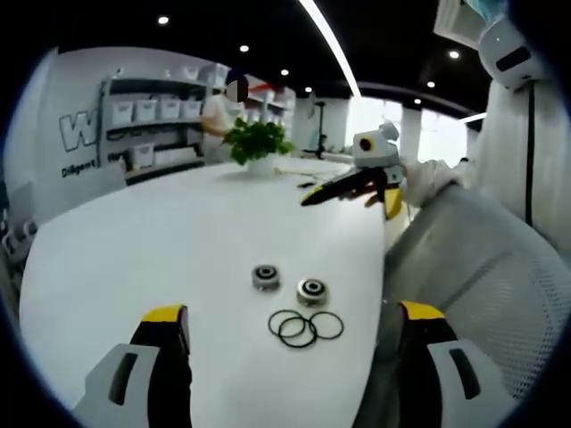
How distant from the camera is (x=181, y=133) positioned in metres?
2.337

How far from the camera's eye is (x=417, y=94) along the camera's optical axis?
3.079 m

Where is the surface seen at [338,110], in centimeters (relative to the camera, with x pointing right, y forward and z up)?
(135.2, 453.9, 303.2)

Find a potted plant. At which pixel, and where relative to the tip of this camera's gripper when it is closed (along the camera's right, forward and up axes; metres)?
[257,144], offset (-0.156, 0.717, 0.411)

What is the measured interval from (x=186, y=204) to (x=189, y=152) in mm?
2319

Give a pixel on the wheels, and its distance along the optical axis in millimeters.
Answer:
[265, 277], 252 millimeters

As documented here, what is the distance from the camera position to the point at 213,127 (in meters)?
1.420

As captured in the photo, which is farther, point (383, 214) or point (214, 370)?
point (383, 214)

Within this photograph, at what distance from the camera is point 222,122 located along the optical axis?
1.439m

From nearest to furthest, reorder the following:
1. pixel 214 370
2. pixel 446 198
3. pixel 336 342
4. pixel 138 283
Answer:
pixel 214 370
pixel 336 342
pixel 138 283
pixel 446 198

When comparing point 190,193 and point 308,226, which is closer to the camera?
point 308,226

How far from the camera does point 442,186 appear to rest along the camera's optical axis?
0.872 feet

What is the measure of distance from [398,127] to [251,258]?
5487mm

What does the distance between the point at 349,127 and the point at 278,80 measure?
2266 mm

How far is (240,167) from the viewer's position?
1244 millimetres

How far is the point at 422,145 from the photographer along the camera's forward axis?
13.036 ft

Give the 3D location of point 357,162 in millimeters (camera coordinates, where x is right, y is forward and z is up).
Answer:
(120, 314, 101)

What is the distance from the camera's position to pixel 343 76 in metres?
3.632
